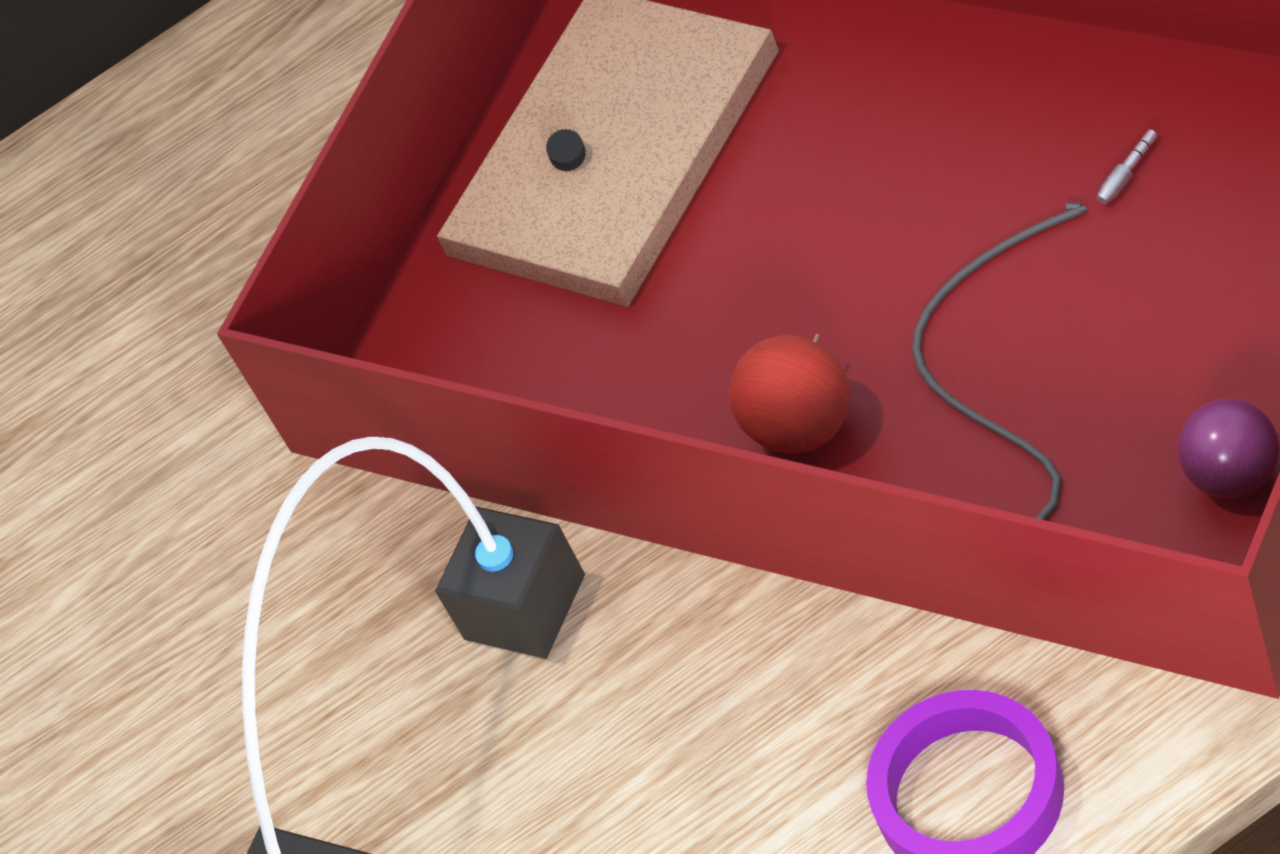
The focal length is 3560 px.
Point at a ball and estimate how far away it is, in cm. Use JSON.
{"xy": [1228, 448], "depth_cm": 183.2}
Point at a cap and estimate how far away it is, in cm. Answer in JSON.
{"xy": [565, 150], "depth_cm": 208.4}
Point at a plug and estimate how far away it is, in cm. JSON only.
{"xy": [1124, 170], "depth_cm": 199.8}
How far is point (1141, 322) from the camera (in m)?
1.949
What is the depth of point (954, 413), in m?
1.948
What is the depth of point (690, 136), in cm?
208.3
